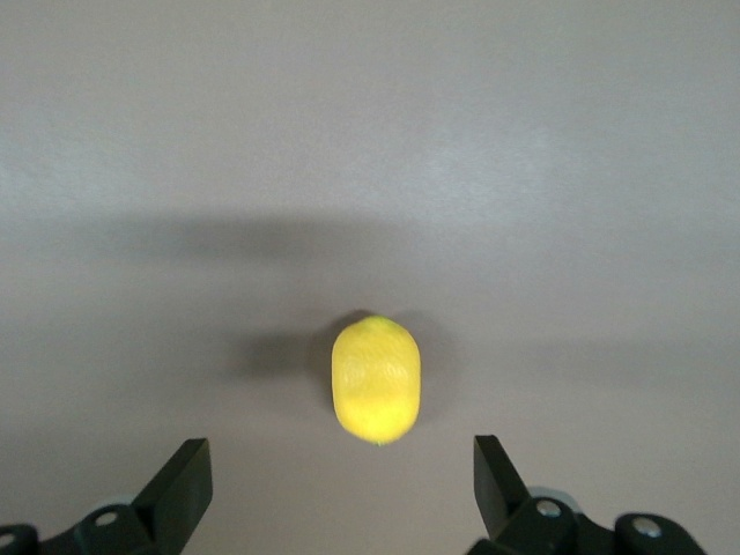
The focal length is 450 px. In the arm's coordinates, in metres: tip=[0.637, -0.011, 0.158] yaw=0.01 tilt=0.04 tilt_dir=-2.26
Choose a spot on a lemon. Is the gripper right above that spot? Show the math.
Lemon: pixel (376, 359)
Going straight down, the gripper lands at: (357, 351)
Offset right in the picture ≈ 0.012 m
Offset up in the picture ≈ -0.003 m
Picture right, in the arm's axes = (cos(yaw), sin(yaw)) = (cos(0.01), sin(0.01)) = (1.000, 0.010)
Picture up, in the arm's axes = (-sin(yaw), cos(yaw)) = (-0.010, 1.000)
Move = offset right × picture right + offset up × picture up = 0.012 × (1.000, 0.010) + (-0.003) × (-0.010, 1.000) = (0.012, -0.003) m
Goal = tip + move = (0.637, -0.011) + (0.012, -0.003) = (0.649, -0.014) m
Distance to move = √(0.012² + (-0.003)²) = 0.012 m
Lined up (within 0.02 m)? 0.012 < 0.02, so yes
